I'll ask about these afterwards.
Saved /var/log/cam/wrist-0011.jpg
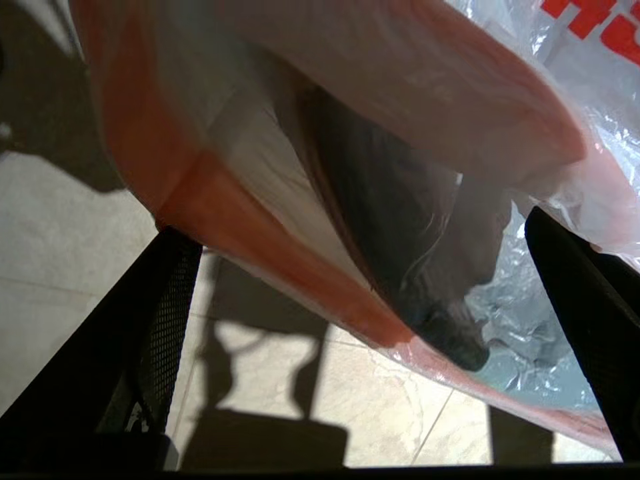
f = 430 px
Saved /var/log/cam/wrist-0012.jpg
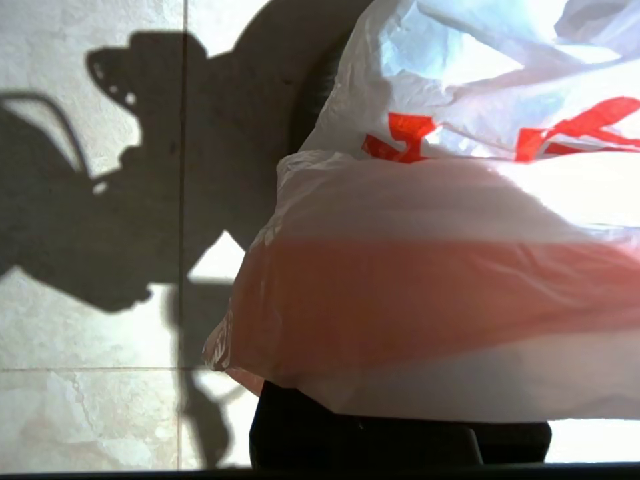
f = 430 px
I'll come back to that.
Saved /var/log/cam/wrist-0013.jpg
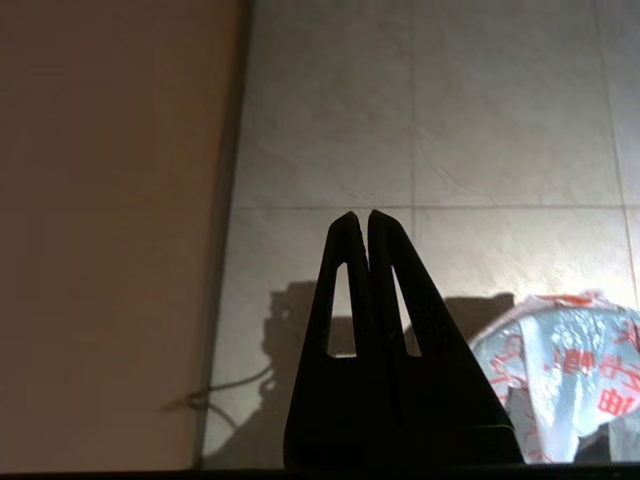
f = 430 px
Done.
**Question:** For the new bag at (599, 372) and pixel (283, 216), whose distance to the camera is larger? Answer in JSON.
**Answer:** {"estimate": "pixel (283, 216)"}

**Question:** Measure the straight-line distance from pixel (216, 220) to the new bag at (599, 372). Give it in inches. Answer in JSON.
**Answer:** {"estimate_in": 21.8}

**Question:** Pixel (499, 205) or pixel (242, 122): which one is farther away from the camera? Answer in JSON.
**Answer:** {"estimate": "pixel (242, 122)"}

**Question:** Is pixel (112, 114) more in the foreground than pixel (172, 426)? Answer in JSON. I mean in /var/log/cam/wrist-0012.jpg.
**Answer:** {"estimate": true}

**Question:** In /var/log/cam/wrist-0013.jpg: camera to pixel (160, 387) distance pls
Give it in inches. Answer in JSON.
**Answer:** {"estimate_in": 21.5}

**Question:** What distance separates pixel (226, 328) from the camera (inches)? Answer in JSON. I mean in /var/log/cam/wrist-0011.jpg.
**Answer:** {"estimate_in": 17.4}

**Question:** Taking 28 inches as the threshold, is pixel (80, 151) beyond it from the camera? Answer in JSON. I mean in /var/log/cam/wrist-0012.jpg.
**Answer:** {"estimate": false}

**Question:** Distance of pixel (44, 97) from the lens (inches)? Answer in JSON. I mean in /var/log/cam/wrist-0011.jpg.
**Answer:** {"estimate_in": 13.7}

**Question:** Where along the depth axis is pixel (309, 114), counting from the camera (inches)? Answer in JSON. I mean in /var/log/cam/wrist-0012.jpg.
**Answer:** {"estimate_in": 14.1}

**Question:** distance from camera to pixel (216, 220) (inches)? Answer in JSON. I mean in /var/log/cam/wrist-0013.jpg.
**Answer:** {"estimate_in": 27.9}

